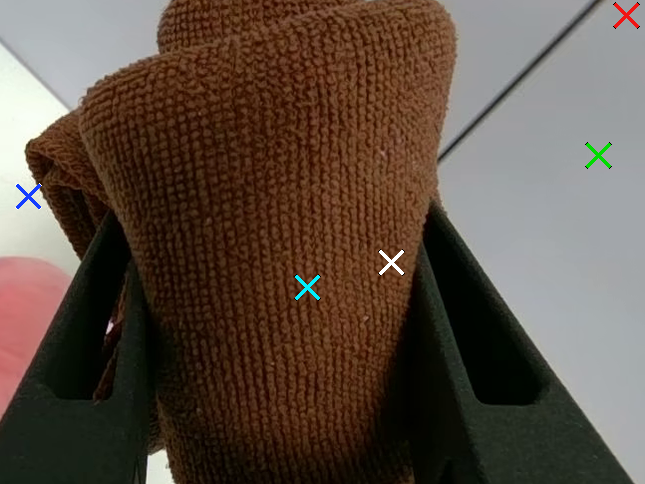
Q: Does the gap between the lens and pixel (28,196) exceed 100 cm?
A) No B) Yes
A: A) No
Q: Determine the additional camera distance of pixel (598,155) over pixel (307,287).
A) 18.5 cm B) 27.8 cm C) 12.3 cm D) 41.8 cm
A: B) 27.8 cm
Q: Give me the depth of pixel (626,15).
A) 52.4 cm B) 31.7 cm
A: B) 31.7 cm
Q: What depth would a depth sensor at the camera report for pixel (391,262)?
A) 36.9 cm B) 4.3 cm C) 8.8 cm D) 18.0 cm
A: C) 8.8 cm
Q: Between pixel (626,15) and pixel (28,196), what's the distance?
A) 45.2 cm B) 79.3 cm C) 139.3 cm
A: A) 45.2 cm
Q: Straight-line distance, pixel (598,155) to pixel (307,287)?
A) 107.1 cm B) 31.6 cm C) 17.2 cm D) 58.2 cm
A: B) 31.6 cm
